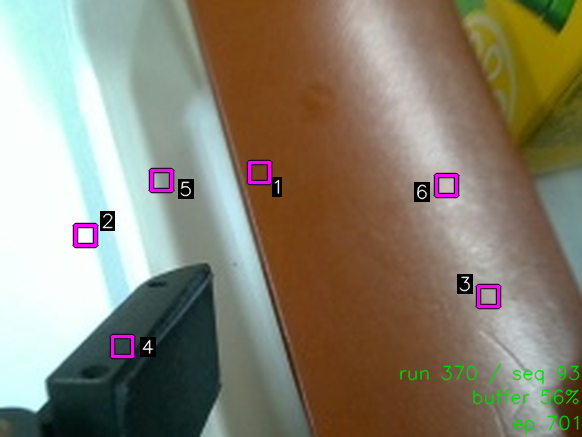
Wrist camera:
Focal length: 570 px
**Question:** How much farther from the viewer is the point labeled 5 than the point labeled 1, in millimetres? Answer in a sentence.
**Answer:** The difference in camera distance, the point labeled 5 minus the point labeled 1, is 67 millimetres.

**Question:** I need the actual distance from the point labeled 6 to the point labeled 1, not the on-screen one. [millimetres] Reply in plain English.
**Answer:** Straight-line distance, the point labeled 6 to the point labeled 1: 35 millimetres.

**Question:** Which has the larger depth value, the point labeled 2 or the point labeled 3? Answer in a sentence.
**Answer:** Given the point labeled 2 and the point labeled 3, the farther one from the lens is the point labeled 2.

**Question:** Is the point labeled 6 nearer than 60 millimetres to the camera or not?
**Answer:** Nope.

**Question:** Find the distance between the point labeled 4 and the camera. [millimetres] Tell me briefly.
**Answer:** The depth of the point labeled 4 is 73 millimetres.

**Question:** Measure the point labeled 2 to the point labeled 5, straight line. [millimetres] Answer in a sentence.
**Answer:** As the crow flies, the point labeled 2 to the point labeled 5 is 24 millimetres.

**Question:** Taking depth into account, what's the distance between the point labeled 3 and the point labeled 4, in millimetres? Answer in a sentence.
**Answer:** Measured point to point, the point labeled 3 and the point labeled 4 are 59 millimetres apart.

